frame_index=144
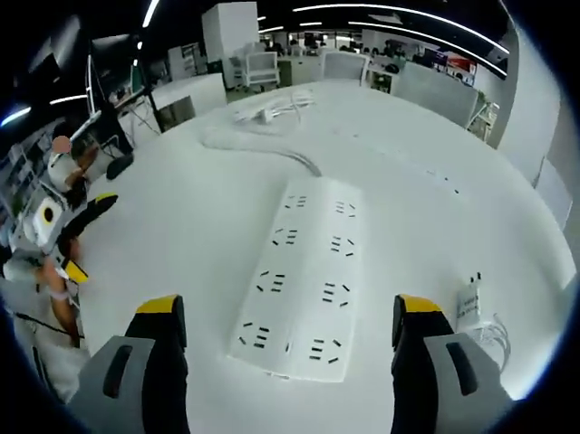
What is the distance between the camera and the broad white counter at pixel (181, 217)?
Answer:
0.228 metres
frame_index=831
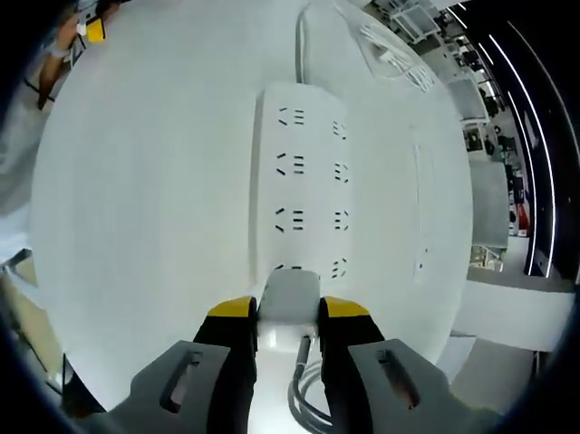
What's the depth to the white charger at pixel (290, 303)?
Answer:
0.095 metres
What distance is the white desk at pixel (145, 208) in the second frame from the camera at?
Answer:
0.123 metres
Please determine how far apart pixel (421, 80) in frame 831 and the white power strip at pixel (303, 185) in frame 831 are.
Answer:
0.436 metres
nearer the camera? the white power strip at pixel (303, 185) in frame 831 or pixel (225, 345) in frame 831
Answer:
pixel (225, 345) in frame 831
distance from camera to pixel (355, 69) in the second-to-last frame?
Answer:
1.276 metres
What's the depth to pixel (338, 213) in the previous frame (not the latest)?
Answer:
0.185 metres
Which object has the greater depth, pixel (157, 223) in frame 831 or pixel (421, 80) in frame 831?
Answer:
pixel (421, 80) in frame 831
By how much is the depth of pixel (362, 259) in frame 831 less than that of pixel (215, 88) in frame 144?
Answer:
1.387 metres
